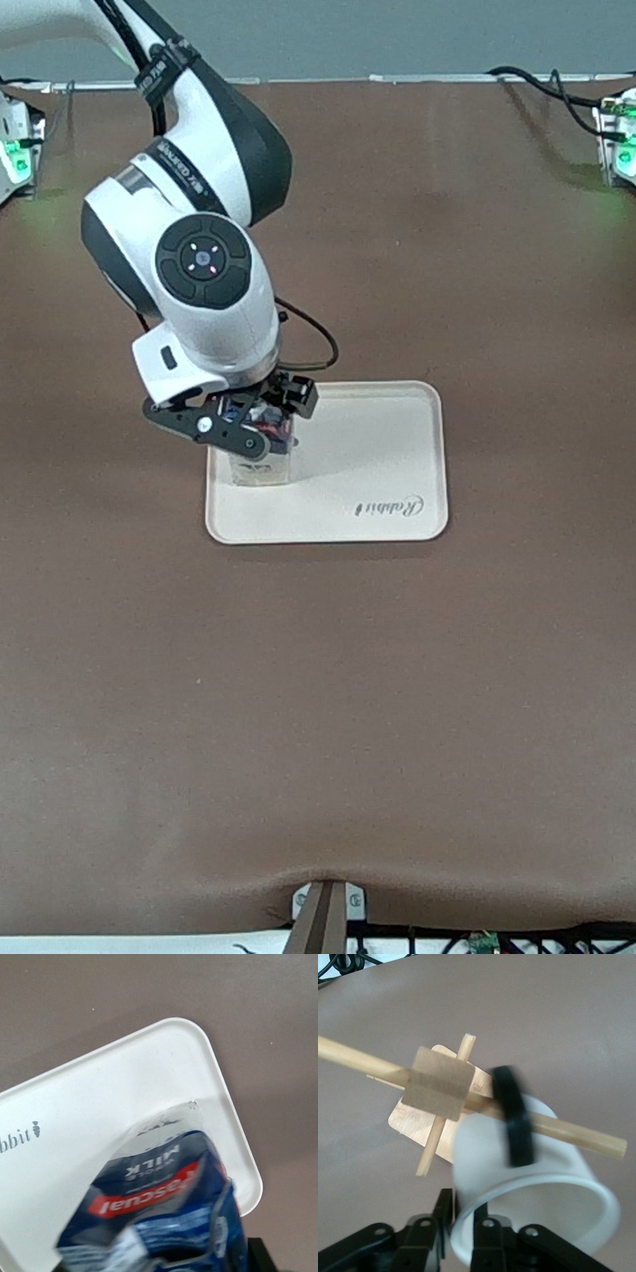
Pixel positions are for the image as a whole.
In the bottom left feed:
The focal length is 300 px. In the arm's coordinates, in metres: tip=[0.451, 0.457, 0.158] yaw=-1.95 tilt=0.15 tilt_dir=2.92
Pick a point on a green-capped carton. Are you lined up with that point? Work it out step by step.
Green-capped carton: pixel (161, 1206)
Where the gripper would land: (174, 1157)
Gap right in the image ~ -0.002 m
Gap up in the image ~ 0.045 m, after correcting for the viewing angle (in raw pixels, the point is below the landing spot)
Image right, in the arm's axes = (cos(yaw), sin(yaw)) = (cos(-1.95), sin(-1.95)) = (-0.370, -0.929)
Image up, in the arm's axes = (-sin(yaw), cos(yaw)) = (0.929, -0.370)
Move = gap right * image right + gap up * image up = -0.002 * (-0.370, -0.929) + 0.045 * (0.929, -0.370) = (0.043, -0.015) m
Target = tip + move = (0.451, 0.457) + (0.043, -0.015) = (0.494, 0.442) m
Length of the move = sqrt(0.043**2 + (-0.015)**2) = 0.046 m
Lined up (within 0.02 m)? 0.046 >= 0.02, so no
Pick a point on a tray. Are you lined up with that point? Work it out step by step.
Tray: pixel (34, 1183)
Where the gripper would land: (174, 1157)
Gap right in the image ~ -0.144 m
Gap up in the image ~ -0.022 m
Image right, in the arm's axes = (cos(yaw), sin(yaw)) = (cos(-1.95), sin(-1.95)) = (-0.370, -0.929)
Image up, in the arm's axes = (-sin(yaw), cos(yaw)) = (0.929, -0.370)
Move = gap right * image right + gap up * image up = -0.144 * (-0.370, -0.929) + (-0.022) * (0.929, -0.370) = (0.033, 0.142) m
Target = tip + move = (0.451, 0.457) + (0.033, 0.142) = (0.484, 0.599) m
Length of the move = sqrt(0.033**2 + 0.142**2) = 0.146 m
Lined up (within 0.02 m)? 0.146 >= 0.02, so no
